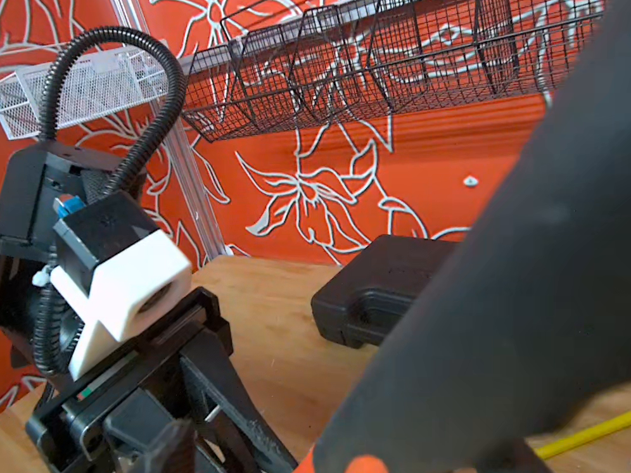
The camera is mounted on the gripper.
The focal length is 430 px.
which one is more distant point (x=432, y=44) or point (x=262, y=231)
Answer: point (x=262, y=231)
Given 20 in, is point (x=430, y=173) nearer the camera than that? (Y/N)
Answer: N
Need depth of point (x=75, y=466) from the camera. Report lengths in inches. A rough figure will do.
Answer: 9 in
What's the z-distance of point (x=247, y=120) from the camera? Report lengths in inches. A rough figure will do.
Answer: 31 in
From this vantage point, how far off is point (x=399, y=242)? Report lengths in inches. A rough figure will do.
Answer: 25 in
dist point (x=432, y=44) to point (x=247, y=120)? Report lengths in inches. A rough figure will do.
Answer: 15 in
